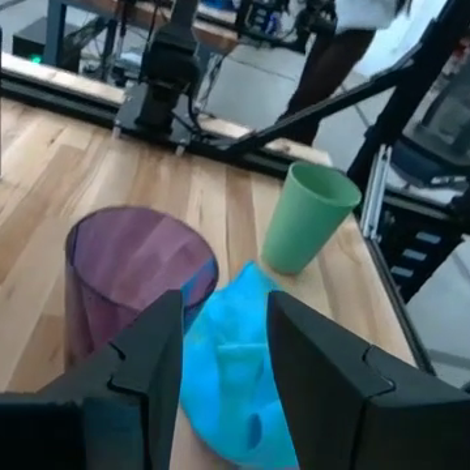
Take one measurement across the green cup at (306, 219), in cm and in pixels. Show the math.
True size ≈ 7.4 cm
Edges: (279, 198), (329, 238)
Size in pixels = √((329 − 279)² + (238 − 198)²) = 64 px
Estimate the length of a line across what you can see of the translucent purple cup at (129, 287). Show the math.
True size ≈ 8.3 cm
Edges: (65, 287), (214, 287)
Size in pixels = 214 − 65 = 149 px
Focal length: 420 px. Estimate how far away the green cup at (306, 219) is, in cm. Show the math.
Distance from the camera = focal length × true size / size in pixels = 420 × 7.4 / 64 = 48.6 cm
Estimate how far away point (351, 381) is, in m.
0.062
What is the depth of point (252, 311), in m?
0.448
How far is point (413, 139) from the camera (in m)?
2.320
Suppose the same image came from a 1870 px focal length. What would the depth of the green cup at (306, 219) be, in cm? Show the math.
Distance from the camera = focal length × true size / size in pixels = 1870 × 7.4 / 64 = 216.2 cm
